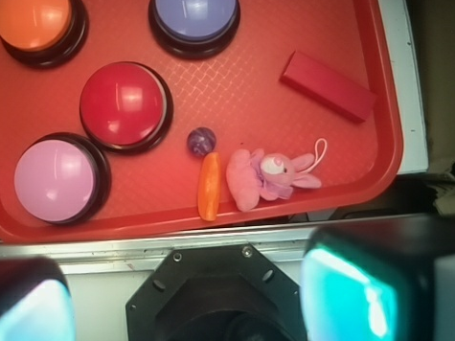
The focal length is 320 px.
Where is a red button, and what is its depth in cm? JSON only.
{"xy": [124, 102], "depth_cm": 26.3}
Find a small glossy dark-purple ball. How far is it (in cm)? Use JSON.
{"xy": [201, 140], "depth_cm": 27.6}
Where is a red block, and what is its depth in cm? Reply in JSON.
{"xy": [326, 85], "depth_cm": 28.9}
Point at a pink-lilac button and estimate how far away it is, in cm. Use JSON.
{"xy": [55, 181], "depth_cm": 26.3}
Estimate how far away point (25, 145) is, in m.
0.299
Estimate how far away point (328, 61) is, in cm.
29.9
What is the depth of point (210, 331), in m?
0.201
